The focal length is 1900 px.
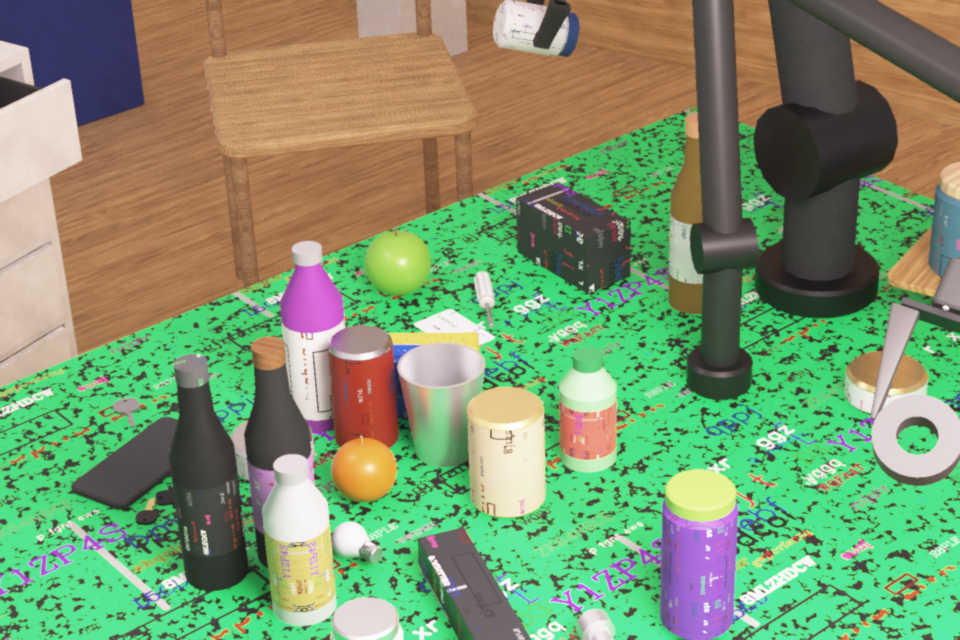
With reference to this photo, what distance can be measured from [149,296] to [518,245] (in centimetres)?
149.0

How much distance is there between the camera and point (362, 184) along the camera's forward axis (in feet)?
13.254

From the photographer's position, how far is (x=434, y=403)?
1.885 meters

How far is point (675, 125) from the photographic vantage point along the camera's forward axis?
8.651ft

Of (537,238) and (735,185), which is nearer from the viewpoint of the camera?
(735,185)

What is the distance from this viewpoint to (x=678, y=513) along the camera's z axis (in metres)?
1.624

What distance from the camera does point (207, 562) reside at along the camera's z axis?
5.760ft

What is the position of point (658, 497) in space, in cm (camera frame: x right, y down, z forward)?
(17.6, 17.5, 187.8)

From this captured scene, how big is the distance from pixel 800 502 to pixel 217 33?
1896mm

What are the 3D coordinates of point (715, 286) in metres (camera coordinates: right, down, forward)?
(0.244, -0.035, 1.972)

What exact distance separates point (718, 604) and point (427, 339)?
55.0cm

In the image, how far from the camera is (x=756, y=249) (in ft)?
6.389

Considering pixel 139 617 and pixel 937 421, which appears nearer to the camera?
pixel 937 421

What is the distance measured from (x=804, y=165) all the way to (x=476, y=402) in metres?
0.501

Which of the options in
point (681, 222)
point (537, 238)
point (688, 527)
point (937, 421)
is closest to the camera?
point (937, 421)

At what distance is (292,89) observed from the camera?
10.914 ft

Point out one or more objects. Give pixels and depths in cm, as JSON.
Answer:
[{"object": "bottle", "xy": [298, 546], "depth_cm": 168.0}]

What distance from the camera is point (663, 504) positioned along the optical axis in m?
1.651
